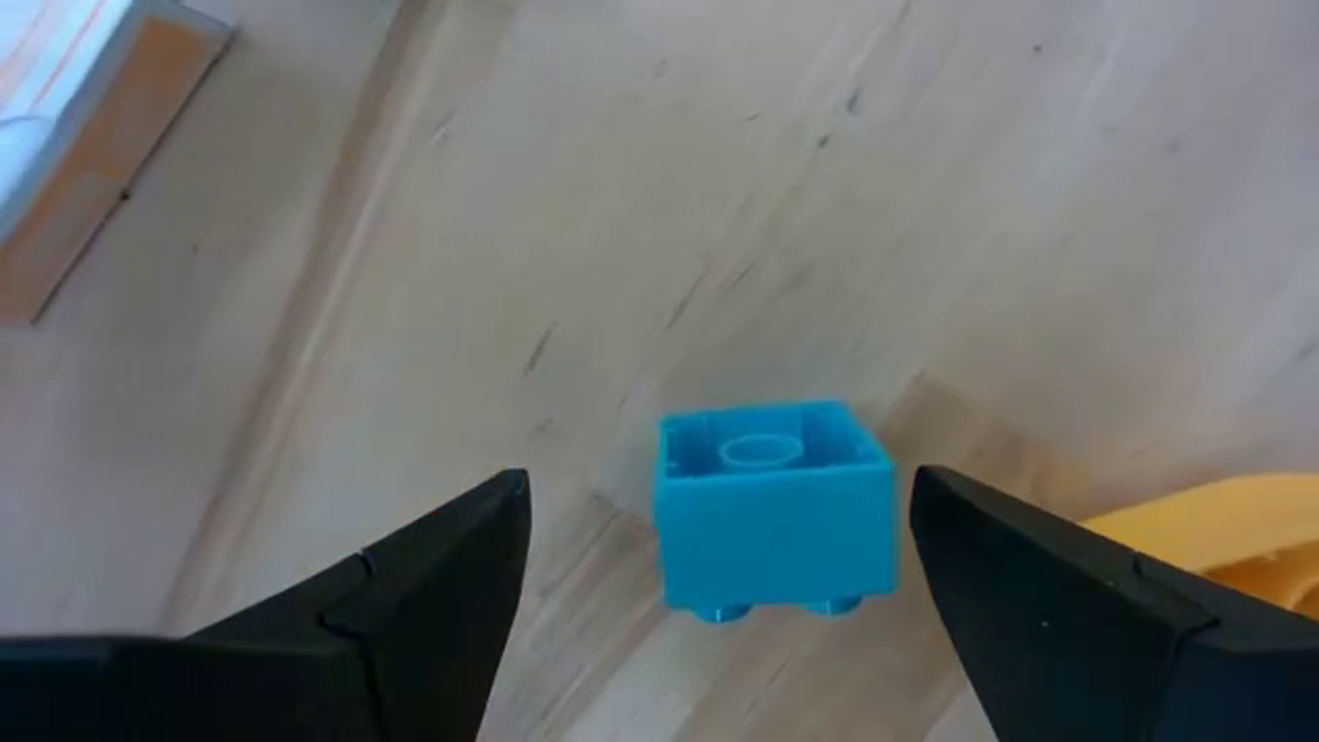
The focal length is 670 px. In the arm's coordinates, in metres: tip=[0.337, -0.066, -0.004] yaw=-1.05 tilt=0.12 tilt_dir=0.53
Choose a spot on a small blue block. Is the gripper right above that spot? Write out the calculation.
Small blue block: pixel (778, 506)
Spot straight below the gripper: (727, 493)
Error right in the picture ~ 0.004 m
Error up in the picture ~ 0.008 m
Picture right, in the arm's axes = (cos(yaw), sin(yaw)) = (cos(-1.05), sin(-1.05)) = (0.498, -0.867)
Picture up, in the arm's axes = (-sin(yaw), cos(yaw)) = (0.867, 0.498)
Move = error right * picture right + error up * picture up = 0.004 * (0.498, -0.867) + 0.008 * (0.867, 0.498) = (0.009, 0.001) m
Target = tip + move = (0.337, -0.066) + (0.009, 0.001) = (0.346, -0.065) m
Length of the move = sqrt(0.009**2 + 0.001**2) = 0.009 m
Lined up (within 0.02 m)? 0.009 < 0.02, so yes
